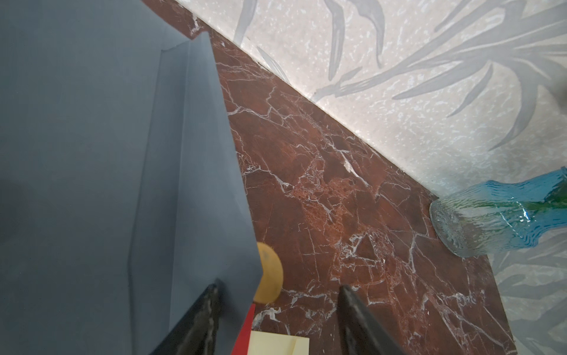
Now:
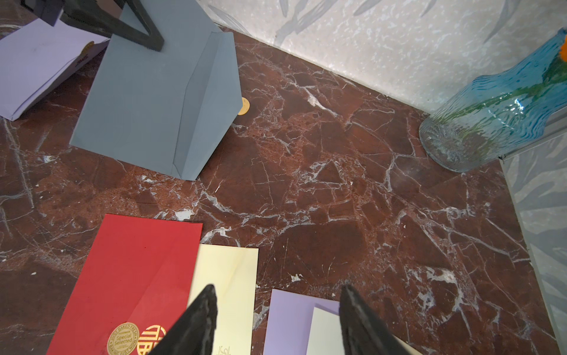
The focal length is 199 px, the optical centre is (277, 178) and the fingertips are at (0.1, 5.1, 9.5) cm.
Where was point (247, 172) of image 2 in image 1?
[295, 239]
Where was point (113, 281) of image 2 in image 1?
out of view
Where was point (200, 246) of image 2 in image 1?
[251, 334]
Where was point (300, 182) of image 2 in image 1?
[342, 255]
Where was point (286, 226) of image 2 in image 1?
[332, 309]
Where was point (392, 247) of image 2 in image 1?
[421, 336]
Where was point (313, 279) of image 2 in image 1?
out of view
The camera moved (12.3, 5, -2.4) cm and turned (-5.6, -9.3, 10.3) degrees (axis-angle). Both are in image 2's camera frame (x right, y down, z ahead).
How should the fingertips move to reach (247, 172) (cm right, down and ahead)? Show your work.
Match in image 1: (295, 239)
Lens distortion: small
Corrected for the turn = (295, 239) rotated by (5.6, 9.3, -10.3) degrees = (336, 213)
Disparity in x = 336 - 247 = 89 px
Pixels from centre = 336 - 277 = 59 px
Depth = (focal length × move right - pixels from centre × move ahead) / disparity = (199 × 12.3 - 59 × (-2.4)) / 89 = (2447.7 - (-141.6)) / 89 = 2589.3 / 89 = 29.1 cm
Right of the camera = (x - centre x) × depth / focal length = (247 - 277) × 29.1 / 199 = -4.4 cm
Down from the camera = (y - centre y) × depth / focal length = (172 - 178) × 29.1 / 199 = -0.9 cm
From the fingertips = (right, down, depth) - fingertips = (-4.4, -0.9, 29.1) - (0.1, 5.1, 9.5) = (-4.5, -6.0, 19.6) cm
Between the fingers? no
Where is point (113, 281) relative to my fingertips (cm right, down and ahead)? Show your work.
Match in image 1: out of view, so can't triangulate
Estimated depth ≈ 20.7 cm
Right of the camera ≈ -17.0 cm
Down from the camera ≈ 9.9 cm
From the fingertips = (right, down, depth) - fingertips = (-17.0, 9.9, 20.7) - (0.1, 5.1, 9.5) = (-17.1, 4.8, 11.2) cm
Between the fingers? no
